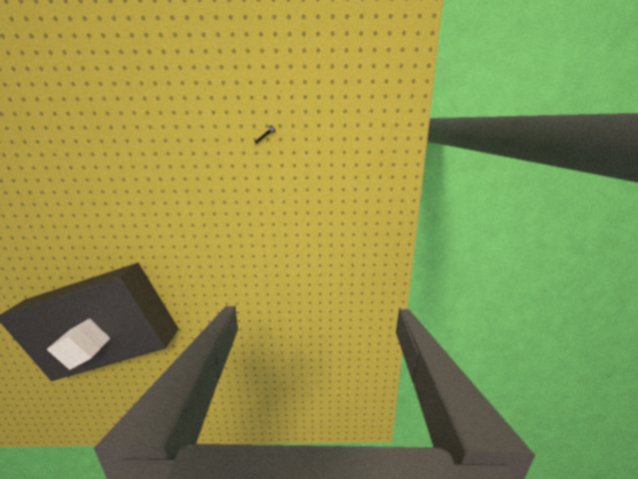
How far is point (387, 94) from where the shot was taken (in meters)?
0.34

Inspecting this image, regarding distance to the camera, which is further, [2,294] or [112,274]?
[2,294]

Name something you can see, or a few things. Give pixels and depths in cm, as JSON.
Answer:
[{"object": "bolt", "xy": [265, 134], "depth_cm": 35.4}, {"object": "block", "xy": [79, 344], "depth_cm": 37.1}, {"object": "box", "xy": [103, 303], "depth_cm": 39.1}]

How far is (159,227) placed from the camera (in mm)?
401

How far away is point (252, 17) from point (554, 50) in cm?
125.0

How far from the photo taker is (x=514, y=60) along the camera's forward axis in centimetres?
107.8

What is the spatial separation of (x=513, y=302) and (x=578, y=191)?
0.56 meters

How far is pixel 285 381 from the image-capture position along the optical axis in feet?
1.64

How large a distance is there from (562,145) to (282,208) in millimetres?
465

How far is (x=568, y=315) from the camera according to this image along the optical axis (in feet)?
4.85

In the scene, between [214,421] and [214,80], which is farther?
[214,421]

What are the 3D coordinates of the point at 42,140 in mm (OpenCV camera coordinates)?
(-329, -118, 360)

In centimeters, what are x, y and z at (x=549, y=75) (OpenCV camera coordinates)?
(83.5, -59.4, 109.6)

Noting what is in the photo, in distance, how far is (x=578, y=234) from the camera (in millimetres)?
1322

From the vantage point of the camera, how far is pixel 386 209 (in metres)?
0.39

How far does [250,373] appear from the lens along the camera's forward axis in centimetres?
49.4

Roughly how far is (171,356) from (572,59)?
60.13 inches
